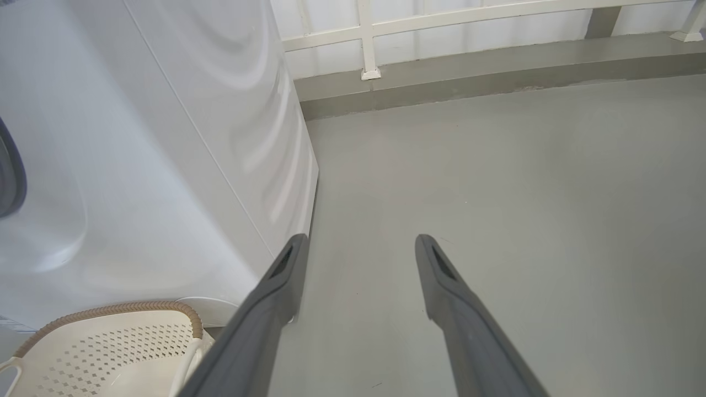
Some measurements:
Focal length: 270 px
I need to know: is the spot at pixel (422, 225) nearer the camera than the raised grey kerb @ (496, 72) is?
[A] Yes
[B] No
[A]
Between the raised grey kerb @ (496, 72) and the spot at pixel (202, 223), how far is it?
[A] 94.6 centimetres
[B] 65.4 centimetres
[A]
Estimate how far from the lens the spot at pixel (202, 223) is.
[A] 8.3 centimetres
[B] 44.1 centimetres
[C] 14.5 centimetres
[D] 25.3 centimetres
[D]
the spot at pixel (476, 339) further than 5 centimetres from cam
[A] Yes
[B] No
[A]
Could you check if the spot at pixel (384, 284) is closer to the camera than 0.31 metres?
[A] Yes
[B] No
[B]
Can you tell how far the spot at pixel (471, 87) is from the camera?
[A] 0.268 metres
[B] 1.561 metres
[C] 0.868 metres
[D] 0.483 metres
[C]
